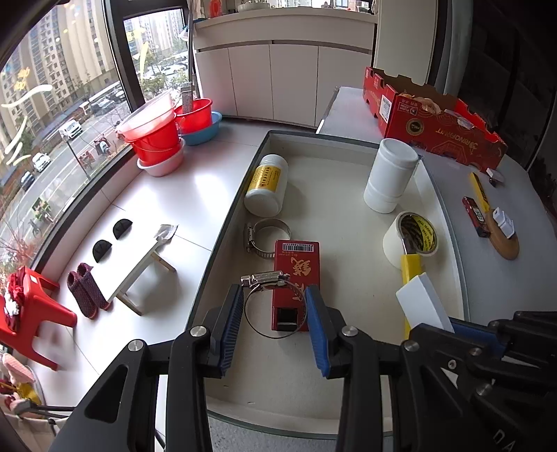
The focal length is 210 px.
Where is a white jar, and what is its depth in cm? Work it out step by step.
Pixel: (264, 198)
Endpoints: (251, 182), (285, 189)
Size in the image = sqrt((285 - 251)^2 + (189 - 182)^2) = 35 px
Actual size ≈ 3.2 cm
Distance = focal length * actual size / size in the image = 210 * 3.2 / 35 = 19.2 cm
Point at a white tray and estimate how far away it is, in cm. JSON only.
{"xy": [273, 388], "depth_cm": 12.2}
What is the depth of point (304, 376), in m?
0.126
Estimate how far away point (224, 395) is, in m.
0.119
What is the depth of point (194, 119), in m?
1.137
